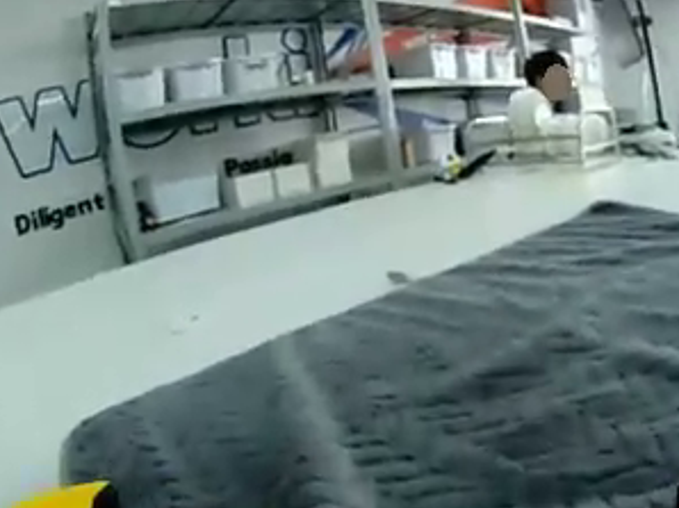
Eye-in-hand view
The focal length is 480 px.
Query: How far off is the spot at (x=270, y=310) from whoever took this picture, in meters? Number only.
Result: 0.49
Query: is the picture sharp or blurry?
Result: it's pretty blurry, with soft edges and little fine detail.
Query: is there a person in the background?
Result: yes, there is
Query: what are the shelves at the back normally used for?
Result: they're normally used for storing things like bins and boxes.
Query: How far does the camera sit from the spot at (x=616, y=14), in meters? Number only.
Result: 1.81
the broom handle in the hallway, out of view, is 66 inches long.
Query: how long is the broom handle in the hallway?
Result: 66 inches
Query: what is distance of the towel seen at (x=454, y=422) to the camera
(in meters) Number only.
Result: 0.23
